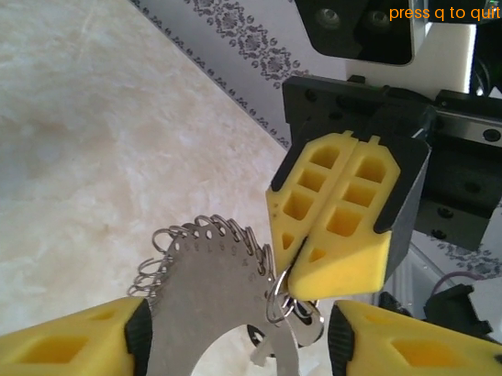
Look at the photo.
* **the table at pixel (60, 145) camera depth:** 37.4 cm
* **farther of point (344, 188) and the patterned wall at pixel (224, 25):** the patterned wall at pixel (224, 25)
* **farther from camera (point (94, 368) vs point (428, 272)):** point (428, 272)
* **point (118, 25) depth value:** 56.8 cm
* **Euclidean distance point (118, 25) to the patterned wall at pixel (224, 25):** 20.7 cm
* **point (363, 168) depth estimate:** 14.1 cm
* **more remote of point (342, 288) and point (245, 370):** point (245, 370)
